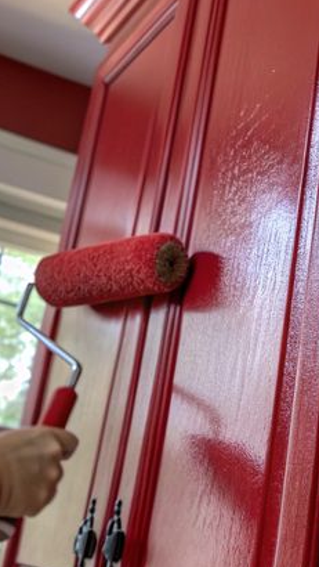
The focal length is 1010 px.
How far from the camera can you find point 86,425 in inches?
54.0

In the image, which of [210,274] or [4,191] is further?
[4,191]

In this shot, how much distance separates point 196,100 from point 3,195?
111 cm

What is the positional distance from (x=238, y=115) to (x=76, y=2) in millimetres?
749

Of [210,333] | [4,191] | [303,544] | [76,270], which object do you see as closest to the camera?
[303,544]

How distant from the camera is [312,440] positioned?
32.0 inches

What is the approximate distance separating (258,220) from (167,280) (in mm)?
161

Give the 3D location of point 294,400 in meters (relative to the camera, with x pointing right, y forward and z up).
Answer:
(0.11, 0.86, -0.10)

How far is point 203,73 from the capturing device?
1.24 meters

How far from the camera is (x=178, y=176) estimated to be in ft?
4.14

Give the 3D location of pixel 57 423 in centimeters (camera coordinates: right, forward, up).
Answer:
(-12, 121, -16)

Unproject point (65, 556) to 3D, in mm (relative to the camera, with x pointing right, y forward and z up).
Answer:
(-119, 1348, -347)

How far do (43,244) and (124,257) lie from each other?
1.20 m

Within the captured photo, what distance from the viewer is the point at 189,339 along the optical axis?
1.12 m

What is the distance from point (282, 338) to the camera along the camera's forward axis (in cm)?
91

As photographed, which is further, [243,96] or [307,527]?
[243,96]

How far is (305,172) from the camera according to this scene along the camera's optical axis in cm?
94

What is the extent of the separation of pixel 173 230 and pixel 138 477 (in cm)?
29

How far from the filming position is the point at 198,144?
3.99ft

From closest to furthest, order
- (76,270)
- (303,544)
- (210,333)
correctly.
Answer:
(303,544), (210,333), (76,270)

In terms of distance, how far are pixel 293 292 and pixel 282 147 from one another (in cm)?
17

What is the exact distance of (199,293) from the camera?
112 centimetres

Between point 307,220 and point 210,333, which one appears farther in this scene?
point 210,333
